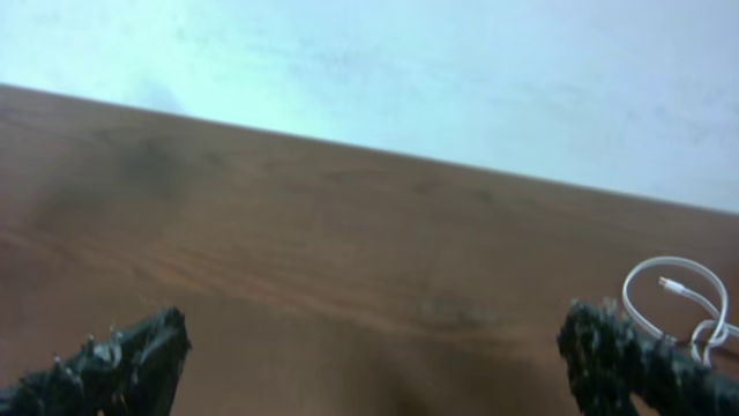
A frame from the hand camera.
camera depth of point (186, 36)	23.5 in
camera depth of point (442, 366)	13.5 in
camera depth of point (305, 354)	13.5 in
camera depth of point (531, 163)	24.3 in
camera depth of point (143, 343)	3.2 in
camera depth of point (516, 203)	21.5 in
